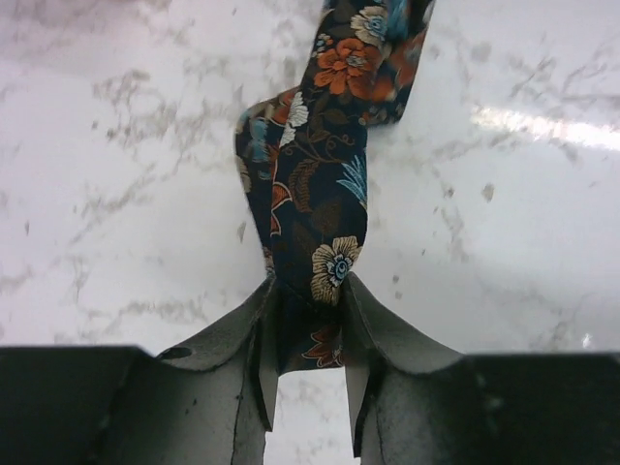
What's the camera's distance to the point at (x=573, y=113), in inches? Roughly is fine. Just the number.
9
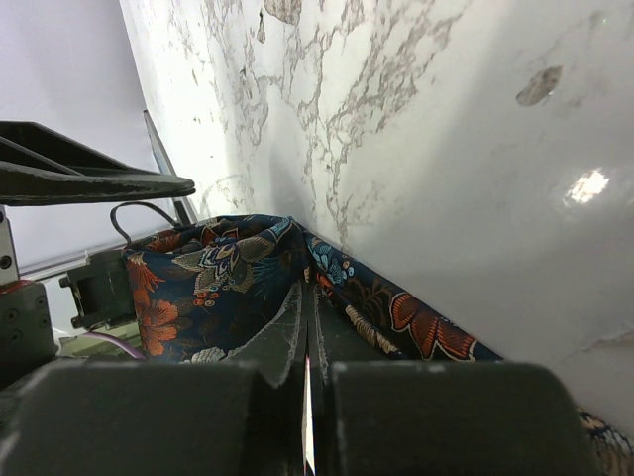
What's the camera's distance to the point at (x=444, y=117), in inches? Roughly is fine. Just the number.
3
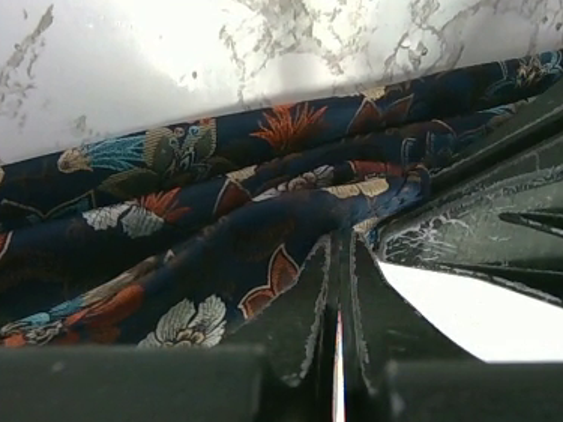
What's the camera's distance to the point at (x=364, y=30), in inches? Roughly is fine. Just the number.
6
